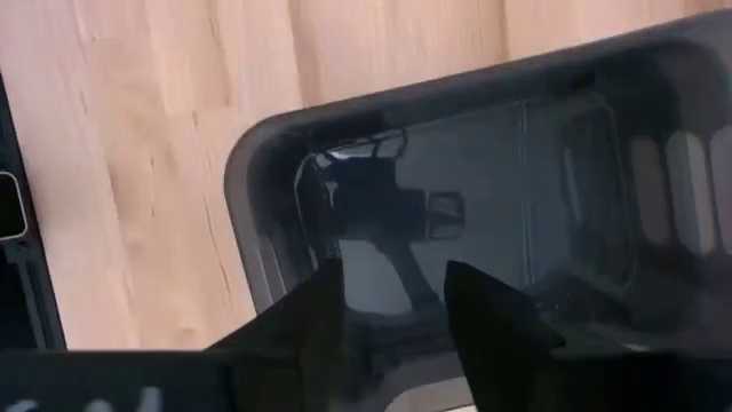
The distance from point (x=436, y=153) to the top basket seen at (x=458, y=218) is 0.044 m.
The distance from the camera to the top basket seen at (x=458, y=218) comes out to 0.239 m.
Point (x=397, y=316) lies at roughly 0.244 m from the camera.
